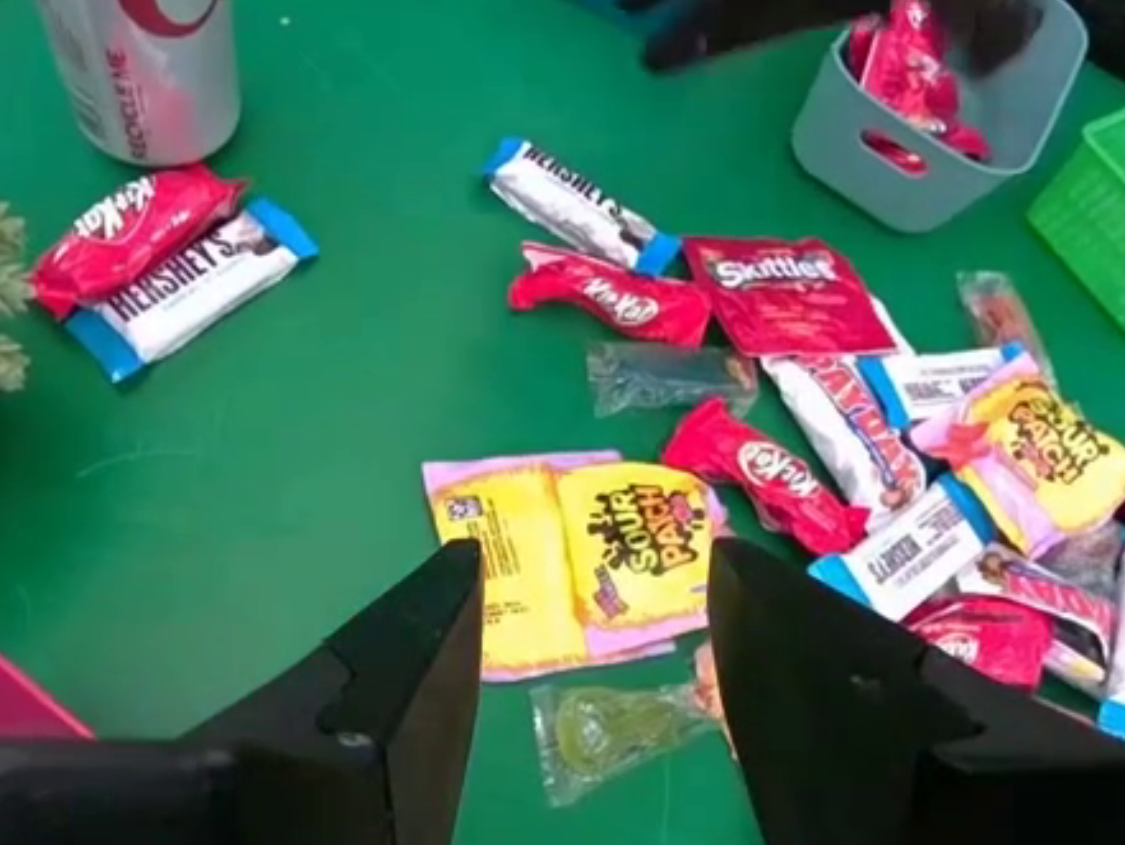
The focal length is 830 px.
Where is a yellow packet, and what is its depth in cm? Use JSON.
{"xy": [631, 504], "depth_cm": 30.4}
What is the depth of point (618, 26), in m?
0.43
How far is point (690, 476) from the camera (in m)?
0.32
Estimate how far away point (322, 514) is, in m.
0.30
